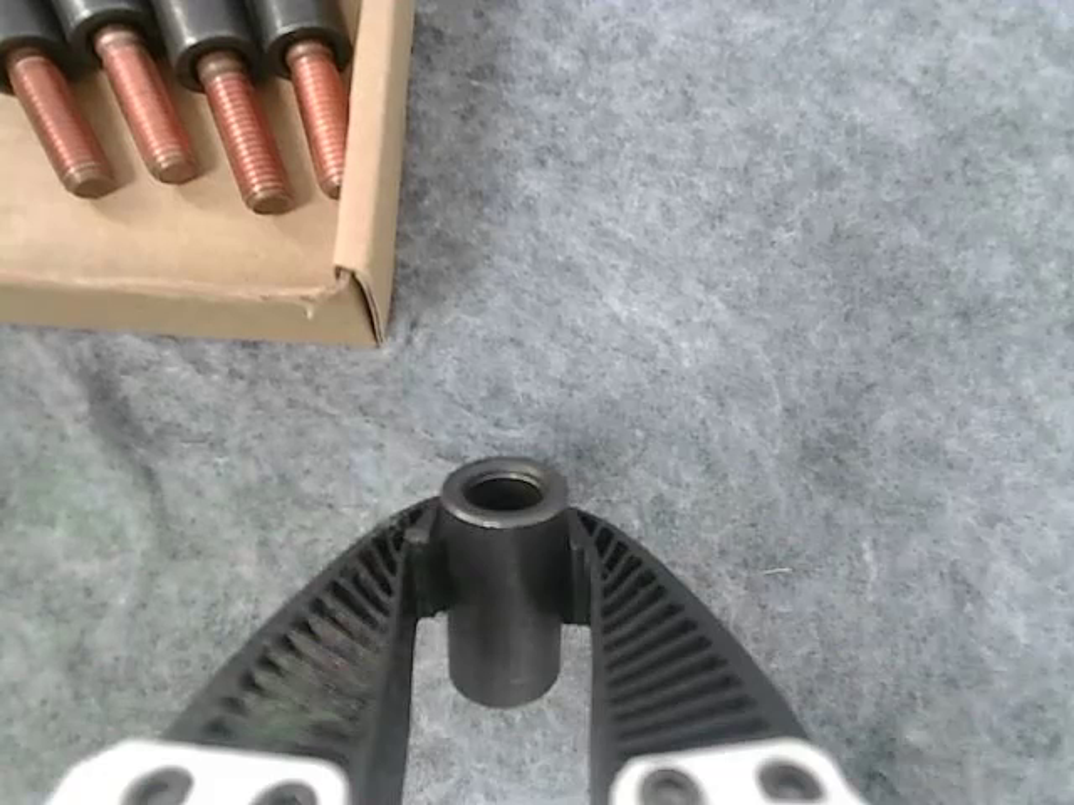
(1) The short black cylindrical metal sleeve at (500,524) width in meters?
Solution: Close to 0.019 m.
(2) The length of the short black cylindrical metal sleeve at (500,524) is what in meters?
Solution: I make the short black cylindrical metal sleeve at (500,524) about 0.041 m.
